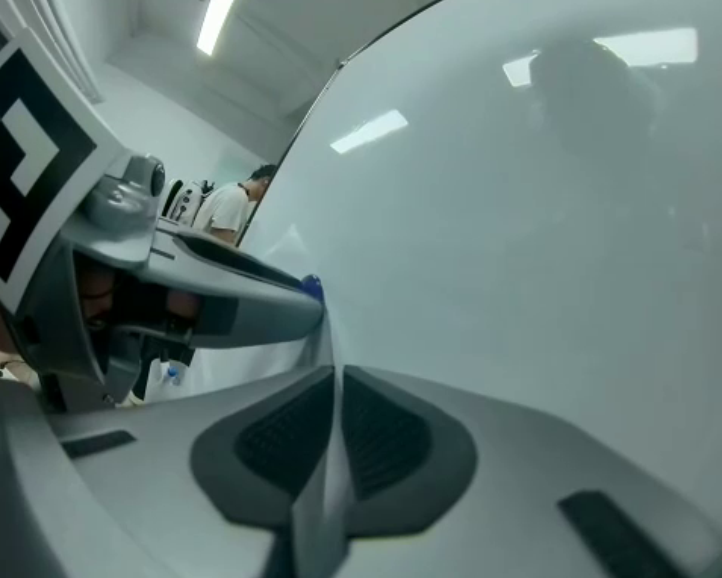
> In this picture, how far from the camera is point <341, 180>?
The depth of point <341, 180> is 18.6 cm.
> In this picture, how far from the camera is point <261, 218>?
The depth of point <261, 218> is 32.0 cm.
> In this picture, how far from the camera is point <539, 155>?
The depth of point <539, 155> is 7.6 cm.
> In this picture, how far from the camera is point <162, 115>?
The depth of point <162, 115> is 171.9 cm.
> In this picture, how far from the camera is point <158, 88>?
The depth of point <158, 88> is 151.7 cm.
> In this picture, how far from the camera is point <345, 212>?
The depth of point <345, 212> is 16.4 cm.
